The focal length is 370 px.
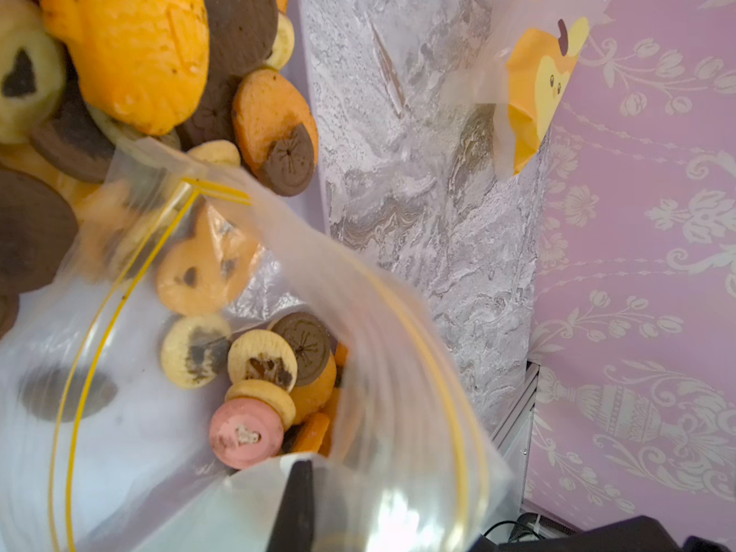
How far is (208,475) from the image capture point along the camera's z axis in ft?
0.509

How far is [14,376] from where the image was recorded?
99 millimetres

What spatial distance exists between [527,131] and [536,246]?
248 millimetres

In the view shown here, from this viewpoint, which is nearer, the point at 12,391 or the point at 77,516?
the point at 12,391

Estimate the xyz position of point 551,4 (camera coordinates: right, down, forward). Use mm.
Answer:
(118, -168, 262)

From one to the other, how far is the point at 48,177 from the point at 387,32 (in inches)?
7.39

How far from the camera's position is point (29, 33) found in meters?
0.069

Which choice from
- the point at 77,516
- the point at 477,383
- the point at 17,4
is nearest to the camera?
the point at 17,4

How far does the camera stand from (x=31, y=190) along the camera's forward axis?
76 mm

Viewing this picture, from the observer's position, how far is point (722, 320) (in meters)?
0.504

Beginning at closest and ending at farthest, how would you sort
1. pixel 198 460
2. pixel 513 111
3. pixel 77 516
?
pixel 77 516, pixel 198 460, pixel 513 111

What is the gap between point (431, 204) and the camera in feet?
0.936

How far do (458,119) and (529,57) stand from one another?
5.5cm

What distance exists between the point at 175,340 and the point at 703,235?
0.576 m

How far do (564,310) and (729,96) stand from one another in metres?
0.287

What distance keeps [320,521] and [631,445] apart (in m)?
0.688

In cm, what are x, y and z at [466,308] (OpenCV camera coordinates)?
(8.9, 2.8, 37.1)

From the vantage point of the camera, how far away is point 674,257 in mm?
509

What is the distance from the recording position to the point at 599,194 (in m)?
0.530

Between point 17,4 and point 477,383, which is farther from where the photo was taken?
point 477,383

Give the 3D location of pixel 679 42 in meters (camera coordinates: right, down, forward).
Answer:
(0.325, -0.233, 0.444)

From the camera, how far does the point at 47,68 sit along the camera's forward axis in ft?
0.254
